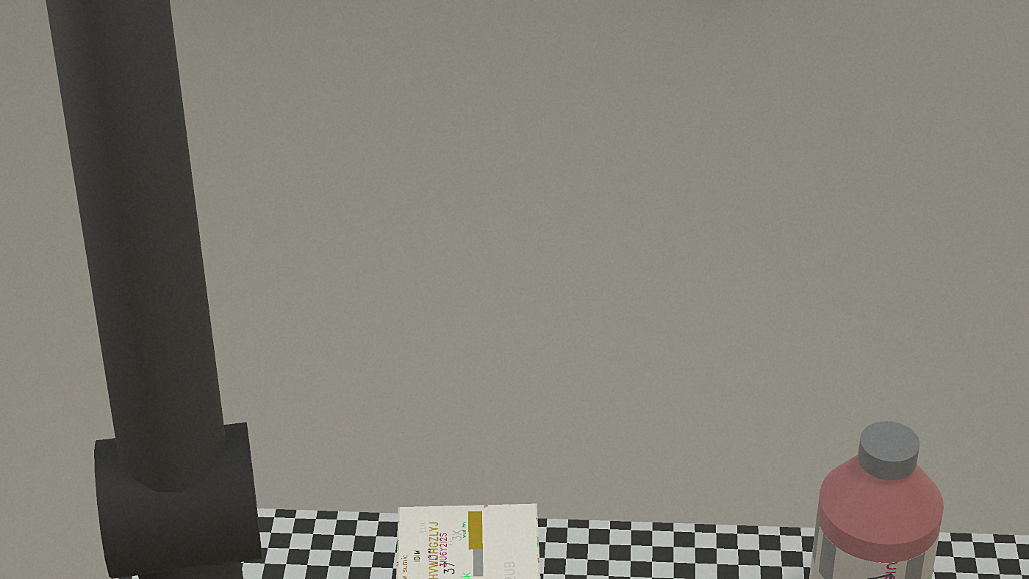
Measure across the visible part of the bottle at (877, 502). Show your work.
Physical size ≈ 6.4 cm
Edges: (818, 496), (942, 510)
Size in the image = √((942 - 818)² + (510 - 496)²) = 125 px
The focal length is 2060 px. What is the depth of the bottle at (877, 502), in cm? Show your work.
Depth = focal length × physical size / size in the image = 2060 × 6.4 / 125 = 105.5 cm
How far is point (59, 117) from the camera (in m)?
2.70
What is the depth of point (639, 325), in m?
2.36
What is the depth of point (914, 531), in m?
1.05
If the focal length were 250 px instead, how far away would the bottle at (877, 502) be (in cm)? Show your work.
Depth = focal length × physical size / size in the image = 250 × 6.4 / 125 = 12.8 cm
